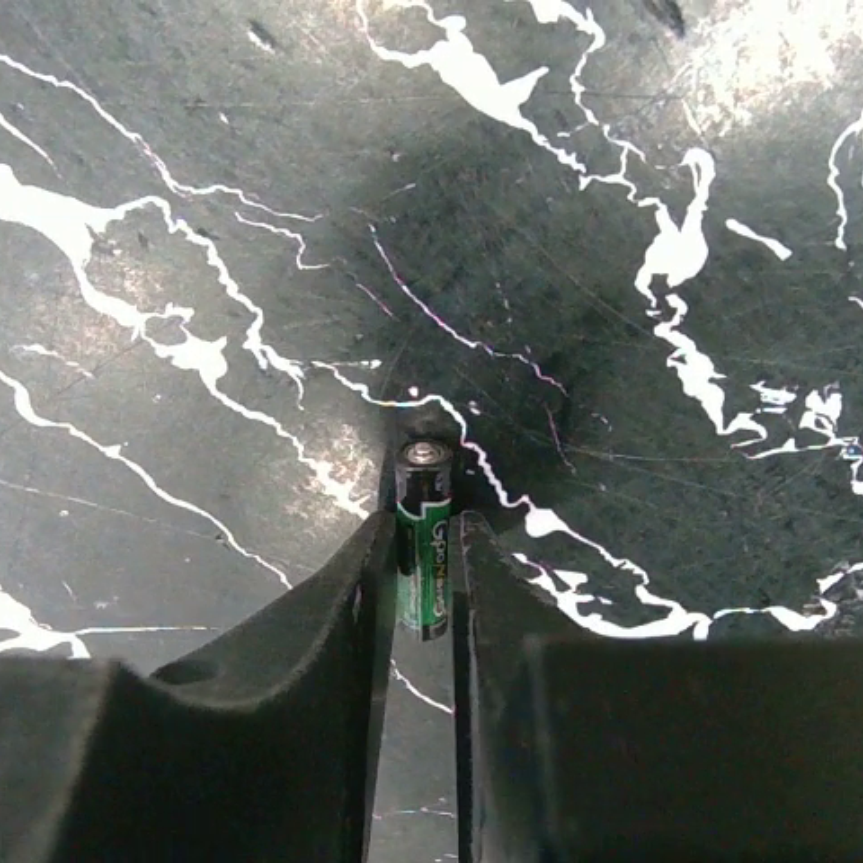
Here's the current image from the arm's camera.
How far is the battery at (x=423, y=462) from my fingertips? Use cm. -> Roughly 1.8 cm
